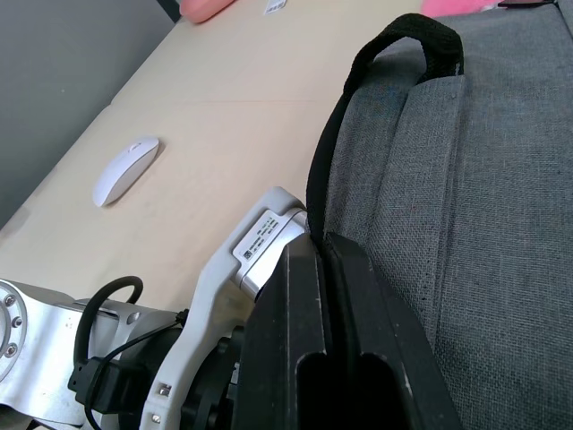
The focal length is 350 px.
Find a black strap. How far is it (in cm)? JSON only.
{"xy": [440, 42], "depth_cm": 12.5}
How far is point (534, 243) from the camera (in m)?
0.093
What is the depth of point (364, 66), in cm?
13.8
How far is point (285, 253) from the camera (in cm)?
8.3
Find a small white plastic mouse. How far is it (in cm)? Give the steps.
Location: (126, 167)
Endpoints: (94, 200), (156, 138)
Span in the image = √((156 - 94)² + (200 - 138)²) = 88 px
Actual span ≈ 11.2 cm
Distance = focal length × actual span / span in the image = 350 × 11.2 / 88 = 44.5 cm
